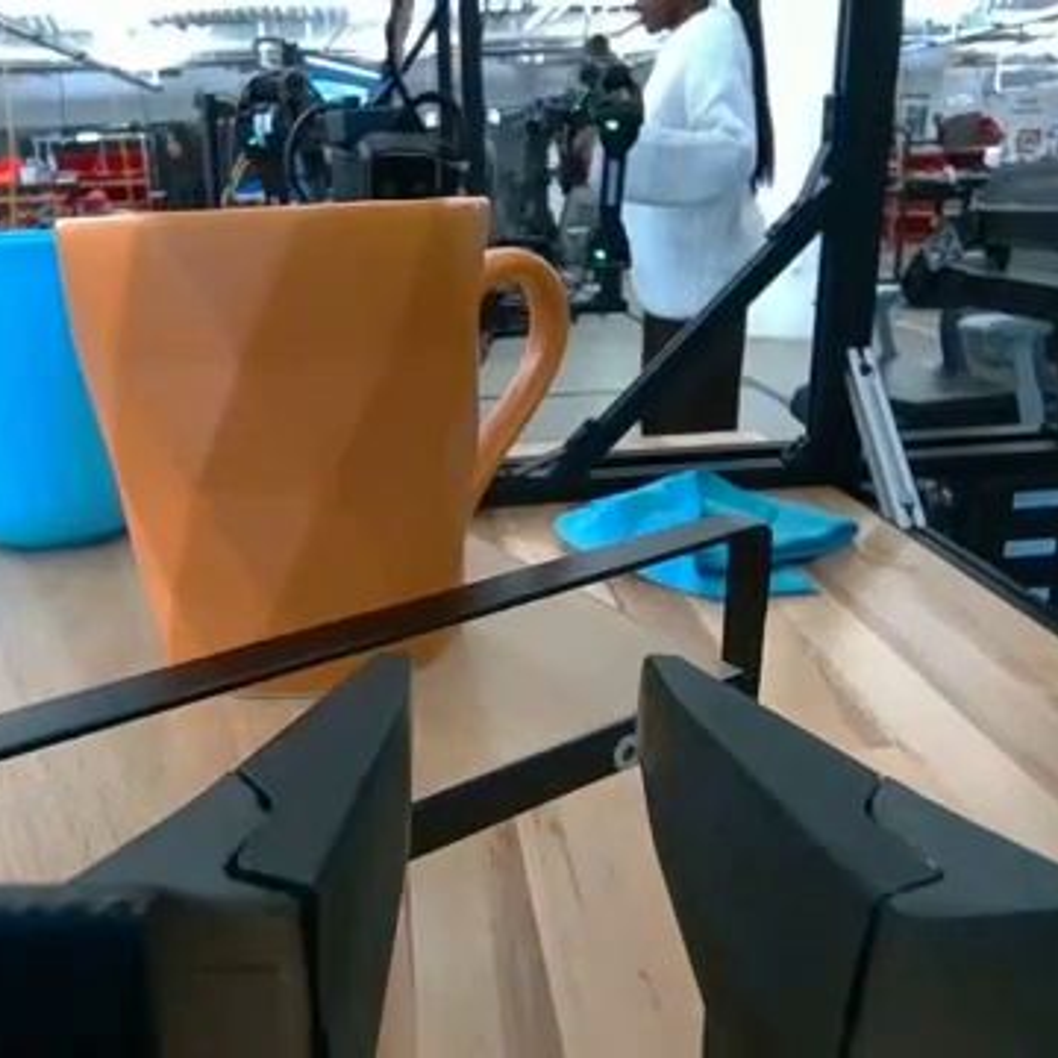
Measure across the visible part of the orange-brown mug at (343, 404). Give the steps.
True size ≈ 8.0 cm
Opposite edges: (291, 207), (396, 602)
Size in the image = √((396 - 291)² + (602 - 207)²) = 409 px
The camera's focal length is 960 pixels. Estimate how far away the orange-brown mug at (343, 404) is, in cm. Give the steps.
Depth = focal length × true size / size in the image = 960 × 8.0 / 409 = 18.8 cm
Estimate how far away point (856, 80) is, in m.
0.69
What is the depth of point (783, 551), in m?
0.63
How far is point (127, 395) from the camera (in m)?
0.18
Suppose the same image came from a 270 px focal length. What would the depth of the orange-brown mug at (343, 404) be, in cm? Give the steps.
Depth = focal length × true size / size in the image = 270 × 8.0 / 409 = 5.3 cm
